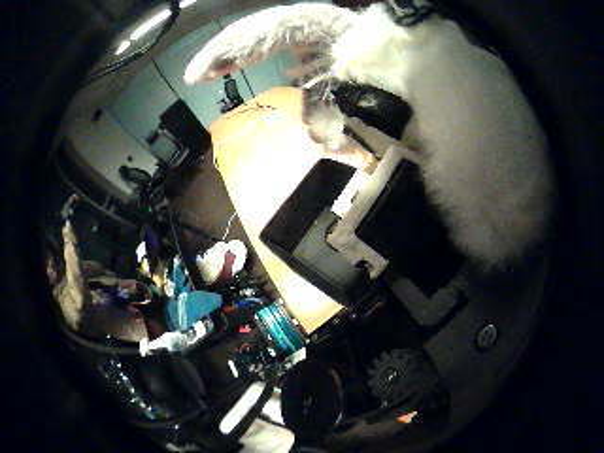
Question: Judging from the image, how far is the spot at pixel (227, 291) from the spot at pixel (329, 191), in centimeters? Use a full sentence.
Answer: The distance separating the spot at pixel (227, 291) and the spot at pixel (329, 191) is roughly 111.8 centimeters.

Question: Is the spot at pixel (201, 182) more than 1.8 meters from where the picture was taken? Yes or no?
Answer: Yes

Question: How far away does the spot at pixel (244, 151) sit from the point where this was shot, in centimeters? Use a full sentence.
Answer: The camera is separated from the spot at pixel (244, 151) by 97.2 centimeters.

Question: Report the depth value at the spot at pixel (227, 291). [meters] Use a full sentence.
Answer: The distance from the camera to the spot at pixel (227, 291) is 1.025 meters.

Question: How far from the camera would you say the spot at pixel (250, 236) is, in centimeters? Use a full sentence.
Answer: The z-distance from the camera to the spot at pixel (250, 236) is 66.5 centimeters.

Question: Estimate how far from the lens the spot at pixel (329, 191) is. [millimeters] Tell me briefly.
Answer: The depth of the spot at pixel (329, 191) is 523 millimeters.

